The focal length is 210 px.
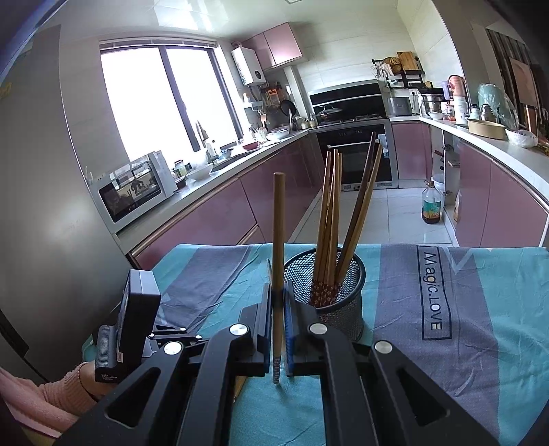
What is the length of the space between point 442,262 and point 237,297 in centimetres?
32.2

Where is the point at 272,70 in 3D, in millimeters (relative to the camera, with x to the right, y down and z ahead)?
(-47, -2088, 2031)

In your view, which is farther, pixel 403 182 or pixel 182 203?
pixel 403 182

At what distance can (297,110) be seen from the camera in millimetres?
2340

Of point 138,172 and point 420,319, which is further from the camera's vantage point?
point 138,172

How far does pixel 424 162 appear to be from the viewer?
63.94 inches

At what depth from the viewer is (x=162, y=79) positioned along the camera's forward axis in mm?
1200

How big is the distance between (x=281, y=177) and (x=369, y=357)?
86 millimetres

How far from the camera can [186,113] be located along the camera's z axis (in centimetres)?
149.2

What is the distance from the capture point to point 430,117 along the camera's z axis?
115.3cm

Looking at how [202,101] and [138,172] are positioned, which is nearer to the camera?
[138,172]

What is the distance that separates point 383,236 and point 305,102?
192.9 centimetres

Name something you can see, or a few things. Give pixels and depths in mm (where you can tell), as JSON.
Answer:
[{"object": "pink sleeve", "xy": [51, 395]}, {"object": "cup", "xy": [345, 318], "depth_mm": 168}]

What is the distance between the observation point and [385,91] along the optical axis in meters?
1.719

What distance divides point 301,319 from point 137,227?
795 mm

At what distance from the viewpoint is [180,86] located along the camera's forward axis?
1.391 metres

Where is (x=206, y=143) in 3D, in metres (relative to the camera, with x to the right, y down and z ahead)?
(-0.544, -0.728, 1.461)

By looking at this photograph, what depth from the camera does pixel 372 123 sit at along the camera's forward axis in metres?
1.675
